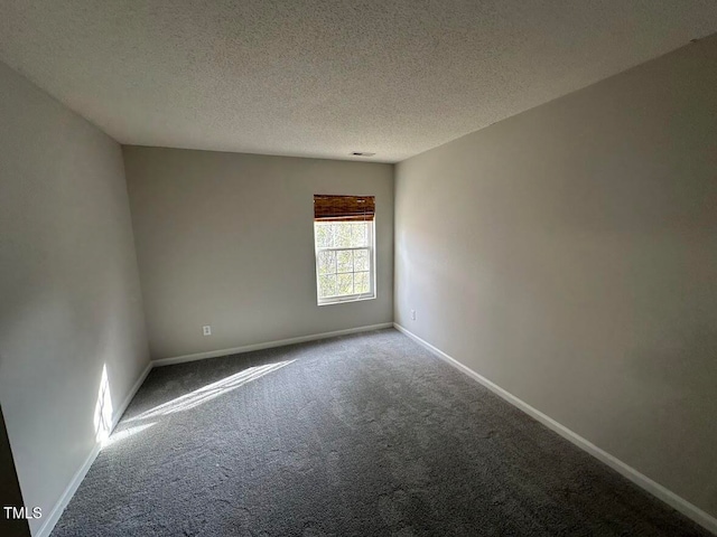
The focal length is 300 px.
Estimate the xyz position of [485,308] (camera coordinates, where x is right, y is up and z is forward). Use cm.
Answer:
(118, -37, 279)

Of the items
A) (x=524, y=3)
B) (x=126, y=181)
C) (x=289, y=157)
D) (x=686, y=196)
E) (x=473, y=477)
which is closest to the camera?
(x=524, y=3)

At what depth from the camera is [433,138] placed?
2914mm

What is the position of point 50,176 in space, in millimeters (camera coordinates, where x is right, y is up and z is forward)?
(-1819, 547, 1775)

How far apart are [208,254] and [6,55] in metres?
2.16

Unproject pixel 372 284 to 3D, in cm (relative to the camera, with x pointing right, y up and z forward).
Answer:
(20, -23, 431)

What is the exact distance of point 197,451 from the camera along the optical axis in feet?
6.83

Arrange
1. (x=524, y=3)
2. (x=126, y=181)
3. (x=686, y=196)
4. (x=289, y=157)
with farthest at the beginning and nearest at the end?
(x=289, y=157) > (x=126, y=181) > (x=686, y=196) > (x=524, y=3)

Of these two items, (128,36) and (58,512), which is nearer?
(128,36)

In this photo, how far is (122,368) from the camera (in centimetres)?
259

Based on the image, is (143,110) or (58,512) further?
(143,110)

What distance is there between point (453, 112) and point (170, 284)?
3242 millimetres

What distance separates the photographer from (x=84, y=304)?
204 cm

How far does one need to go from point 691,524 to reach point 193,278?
13.6 ft

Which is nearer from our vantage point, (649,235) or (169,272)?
(649,235)

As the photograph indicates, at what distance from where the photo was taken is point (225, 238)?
11.2 feet

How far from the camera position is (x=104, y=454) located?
2070 millimetres

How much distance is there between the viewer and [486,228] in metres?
2.71

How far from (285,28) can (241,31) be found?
19 centimetres

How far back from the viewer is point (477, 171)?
2758mm

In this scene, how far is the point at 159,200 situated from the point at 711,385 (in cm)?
433

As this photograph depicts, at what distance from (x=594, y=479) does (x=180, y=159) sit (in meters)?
4.28

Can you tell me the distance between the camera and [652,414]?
168cm
